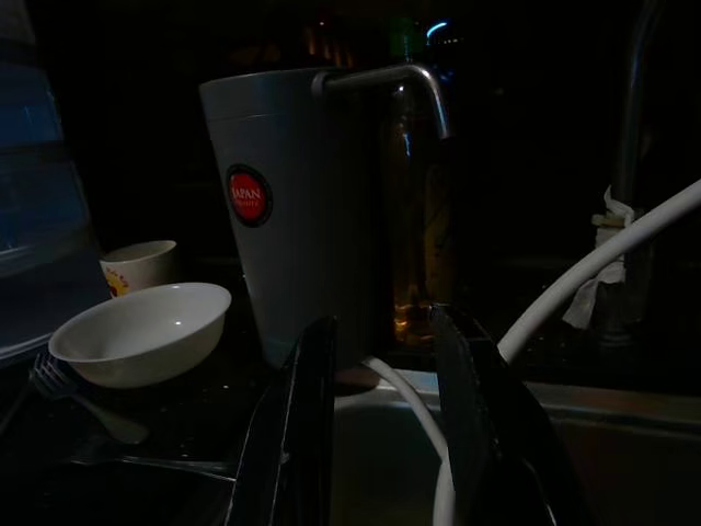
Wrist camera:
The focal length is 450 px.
What distance is the spot at (277, 305) from the camera at? In cm, please. 36.4 centimeters
The spot at (280, 146) is how far from the spot at (136, 453)? In cm, please. 23.4 centimeters
Find the distance between the spot at (347, 278) and the camera. In cm, please. 35.7 centimeters
What is the true 3D distance from the spot at (330, 224) to the spot at (254, 251)? In cm, please. 6.7 centimeters
What depth does the camera see the spot at (330, 224) at? In cm, please. 33.5 centimeters
The spot at (136, 453) — depth? In cm, please. 30.1 centimeters
In this picture, how far from the camera is the spot at (280, 146)? In cm, please. 31.5 centimeters
